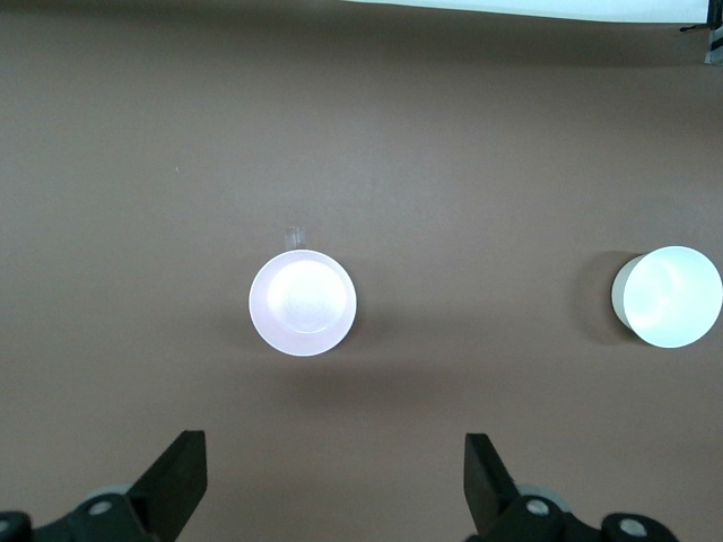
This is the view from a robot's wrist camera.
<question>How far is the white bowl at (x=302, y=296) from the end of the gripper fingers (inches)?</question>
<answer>roughly 14.7 inches</answer>
